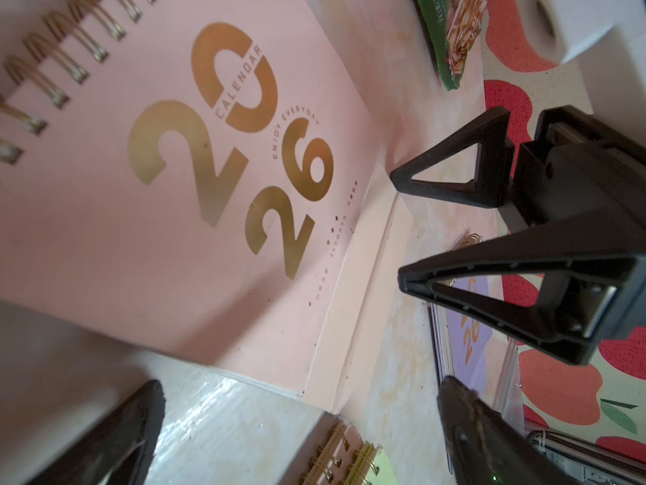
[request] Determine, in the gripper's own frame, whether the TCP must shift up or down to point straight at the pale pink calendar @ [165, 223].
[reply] up
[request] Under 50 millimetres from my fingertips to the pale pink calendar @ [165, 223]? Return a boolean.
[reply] false
